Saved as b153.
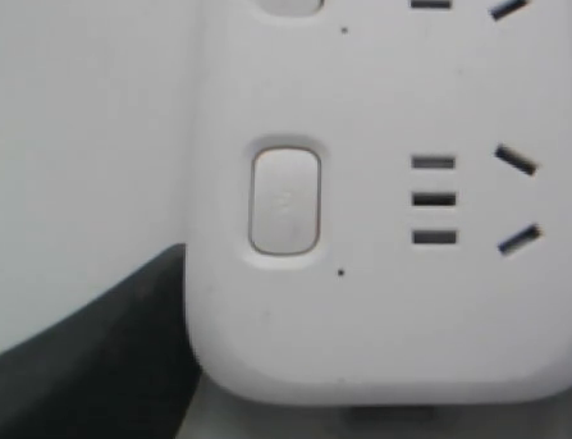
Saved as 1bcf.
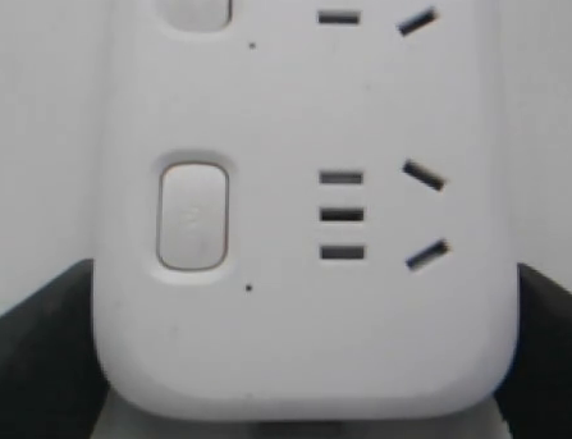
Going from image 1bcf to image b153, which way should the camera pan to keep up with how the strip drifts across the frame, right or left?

right

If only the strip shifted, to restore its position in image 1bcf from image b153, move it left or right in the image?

left

